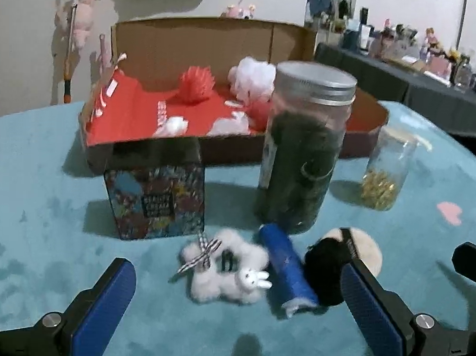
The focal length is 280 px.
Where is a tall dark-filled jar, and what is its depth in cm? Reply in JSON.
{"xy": [312, 99], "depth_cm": 15.7}
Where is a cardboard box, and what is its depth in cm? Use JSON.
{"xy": [162, 47], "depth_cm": 42.5}
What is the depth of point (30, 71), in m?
0.99
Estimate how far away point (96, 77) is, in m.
1.12
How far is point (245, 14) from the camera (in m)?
1.05
